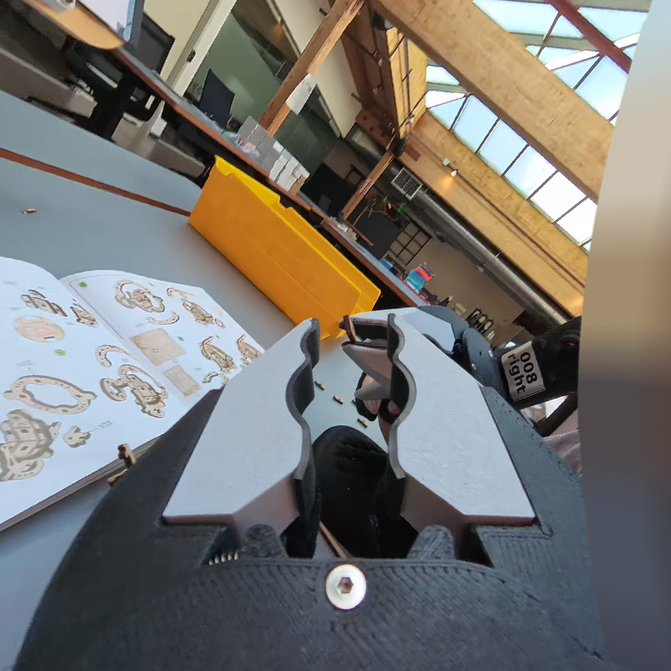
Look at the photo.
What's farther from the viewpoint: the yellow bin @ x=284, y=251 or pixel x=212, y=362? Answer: the yellow bin @ x=284, y=251
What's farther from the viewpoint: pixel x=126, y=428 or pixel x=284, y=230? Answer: pixel x=284, y=230
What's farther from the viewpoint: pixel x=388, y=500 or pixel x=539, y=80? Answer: pixel x=539, y=80
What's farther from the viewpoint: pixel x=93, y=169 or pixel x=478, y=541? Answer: pixel x=93, y=169
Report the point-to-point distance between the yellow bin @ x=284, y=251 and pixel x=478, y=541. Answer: 47 cm
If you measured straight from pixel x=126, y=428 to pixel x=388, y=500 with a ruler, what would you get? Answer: 20 cm
